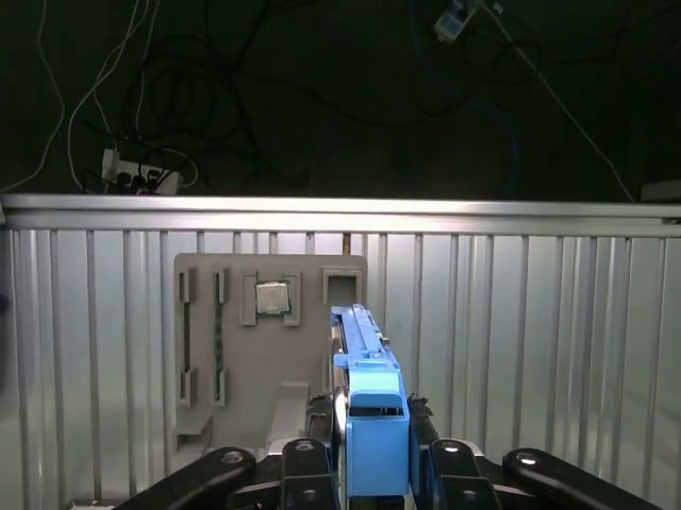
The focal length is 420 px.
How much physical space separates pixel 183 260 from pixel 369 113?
950 millimetres

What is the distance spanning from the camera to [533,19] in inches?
49.18

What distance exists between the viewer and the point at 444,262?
46.5 cm

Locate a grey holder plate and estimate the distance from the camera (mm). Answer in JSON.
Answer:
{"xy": [229, 362], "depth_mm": 459}

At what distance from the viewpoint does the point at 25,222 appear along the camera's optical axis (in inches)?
17.58

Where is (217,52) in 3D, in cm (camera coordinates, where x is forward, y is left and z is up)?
(122.7, 36.0, 61.0)

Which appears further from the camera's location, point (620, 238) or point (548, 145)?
point (548, 145)

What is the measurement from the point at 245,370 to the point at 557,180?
1195 mm

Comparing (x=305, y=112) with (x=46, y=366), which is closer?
(x=46, y=366)

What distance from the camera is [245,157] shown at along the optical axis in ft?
4.117

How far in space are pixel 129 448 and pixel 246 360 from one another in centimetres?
17.0

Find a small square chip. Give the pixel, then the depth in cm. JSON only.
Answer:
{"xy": [273, 299], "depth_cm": 44.3}

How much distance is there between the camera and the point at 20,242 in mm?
446

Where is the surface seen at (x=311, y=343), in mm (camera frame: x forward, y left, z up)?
(461, 32, -92)

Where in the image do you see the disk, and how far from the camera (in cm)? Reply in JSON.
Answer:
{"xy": [362, 340], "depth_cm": 18.8}

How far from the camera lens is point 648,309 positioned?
0.475m

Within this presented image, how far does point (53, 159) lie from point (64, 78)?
24.4cm

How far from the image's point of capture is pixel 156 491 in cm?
9.2

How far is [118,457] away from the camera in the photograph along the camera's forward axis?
47.0 cm
